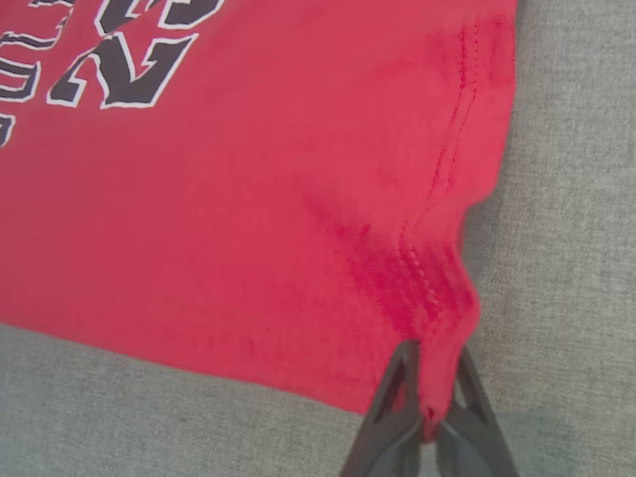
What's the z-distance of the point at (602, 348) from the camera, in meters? Around 0.109 meters.
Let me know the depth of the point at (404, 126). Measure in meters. Around 0.152 meters.
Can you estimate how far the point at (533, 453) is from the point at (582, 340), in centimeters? Around 3.5 centimeters.
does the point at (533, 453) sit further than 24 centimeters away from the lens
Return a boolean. False
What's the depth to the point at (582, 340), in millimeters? Around 112 millimeters.
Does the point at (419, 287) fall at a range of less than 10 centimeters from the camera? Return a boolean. False
